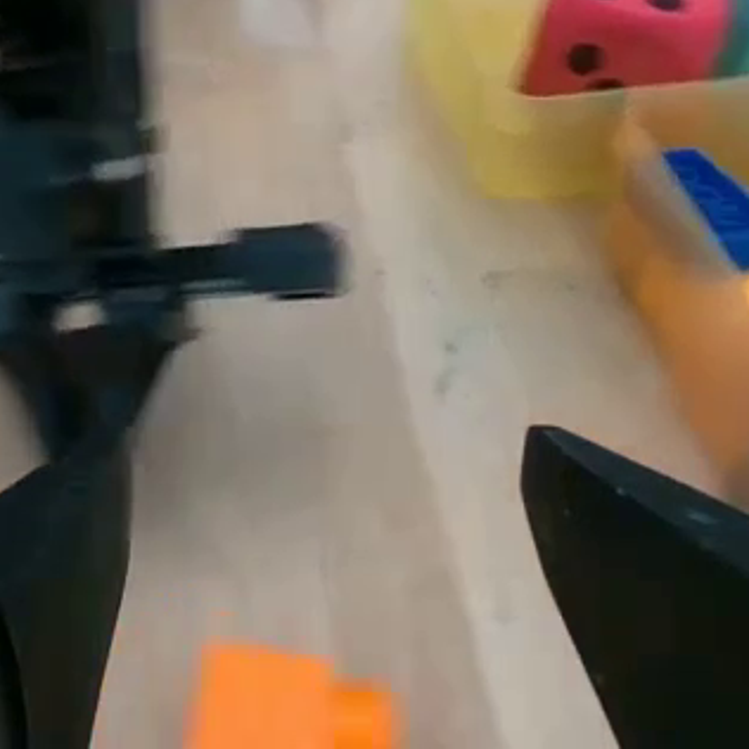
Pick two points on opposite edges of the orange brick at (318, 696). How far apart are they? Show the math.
Actual size ≈ 5.9 cm
Edge pixels: (195, 696), (392, 696)
Size in pixels = 392 - 195 = 197 px
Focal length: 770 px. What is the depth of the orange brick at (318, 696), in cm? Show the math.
Depth = focal length · actual size / size in pixels = 770 · 5.9 / 197 = 23.1 cm
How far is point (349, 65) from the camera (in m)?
0.446
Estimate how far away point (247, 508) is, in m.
0.284
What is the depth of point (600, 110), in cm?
32.7
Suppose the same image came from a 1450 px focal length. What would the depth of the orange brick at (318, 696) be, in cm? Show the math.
Depth = focal length · actual size / size in pixels = 1450 · 5.9 / 197 = 43.4 cm
